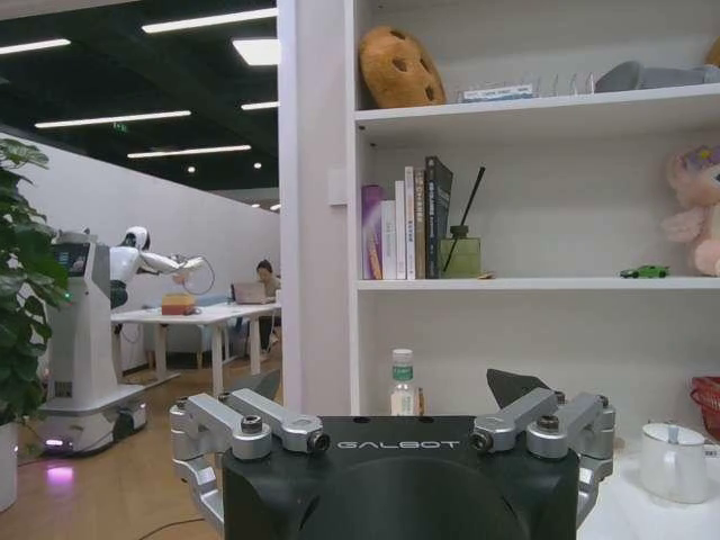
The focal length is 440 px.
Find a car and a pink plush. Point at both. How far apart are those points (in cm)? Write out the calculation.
Car: pixel (648, 270), depth ≈ 81.6 cm
Pink plush: pixel (693, 171), depth ≈ 91.2 cm
Gap across the image ≈ 26.1 cm
Depth gap = 91.2 - 81.6 = 9.6 cm
Distance = √(gap across the image² + depth gap²) = √(26.1² + 9.6²) = 27.8 cm
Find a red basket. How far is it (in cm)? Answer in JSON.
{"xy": [701, 383], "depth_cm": 94.6}
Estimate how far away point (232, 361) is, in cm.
479.4
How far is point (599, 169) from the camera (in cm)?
102.6
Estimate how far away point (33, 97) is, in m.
5.677
